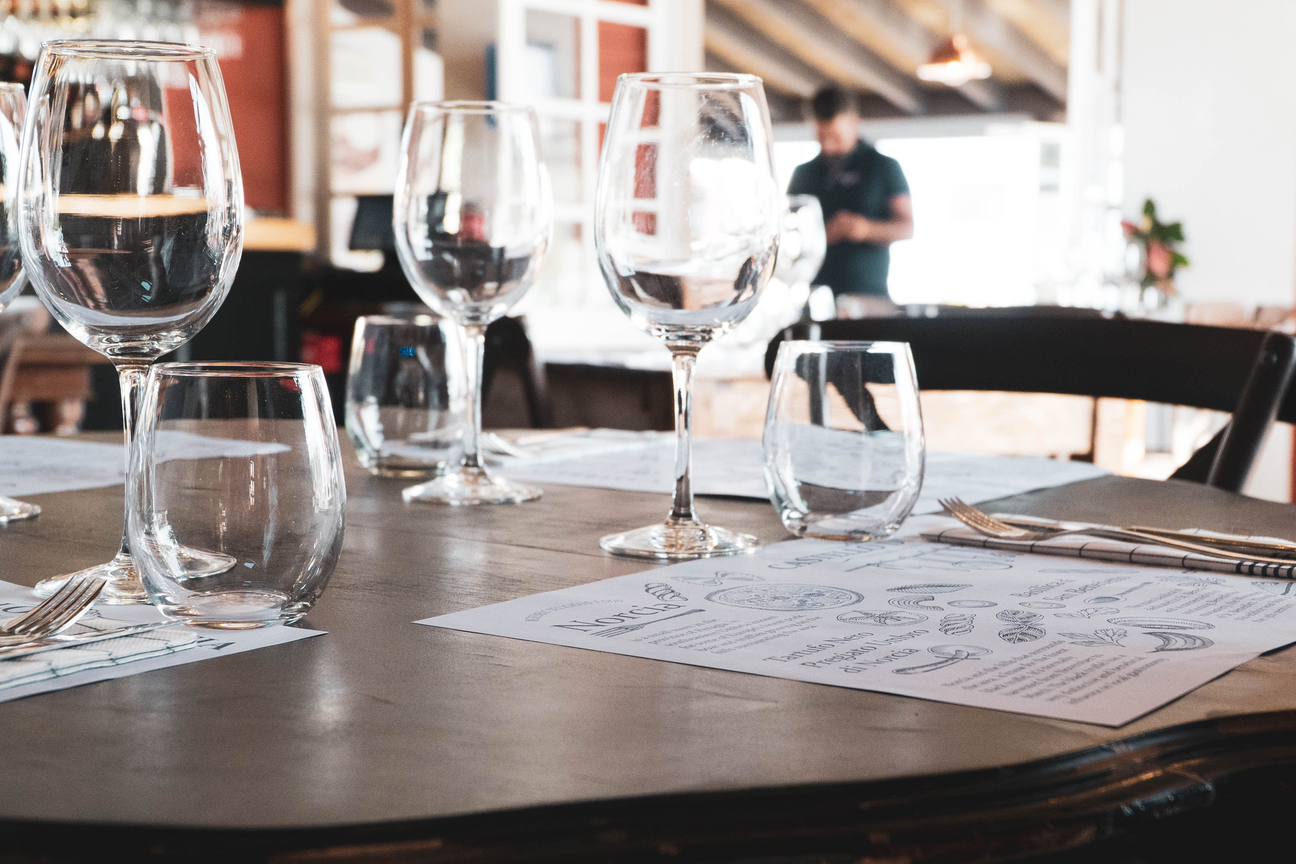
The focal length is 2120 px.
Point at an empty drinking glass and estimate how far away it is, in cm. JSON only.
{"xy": [687, 248], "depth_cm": 94.1}
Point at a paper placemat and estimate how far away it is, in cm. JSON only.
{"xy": [748, 469], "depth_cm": 124.2}
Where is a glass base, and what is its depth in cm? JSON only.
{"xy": [131, 581], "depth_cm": 84.1}
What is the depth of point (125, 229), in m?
0.81
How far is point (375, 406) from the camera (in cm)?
120.1
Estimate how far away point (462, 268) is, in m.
1.12
